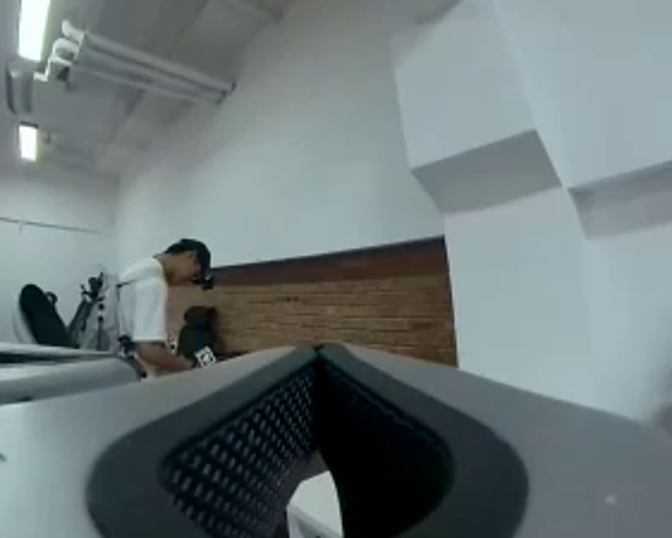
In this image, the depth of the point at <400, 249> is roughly 1.592 m.
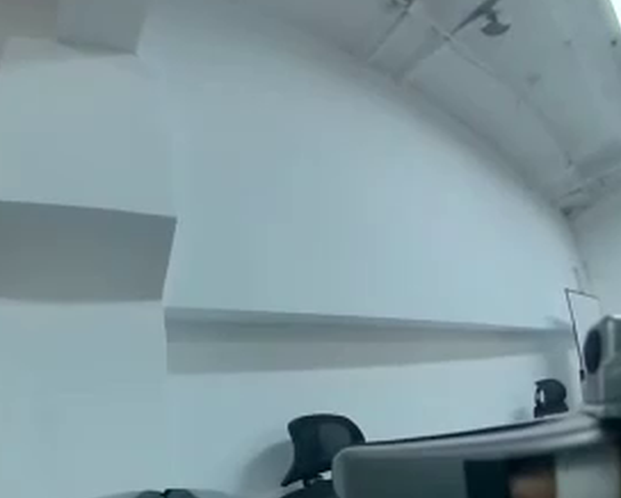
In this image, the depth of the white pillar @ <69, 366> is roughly 0.536 m.
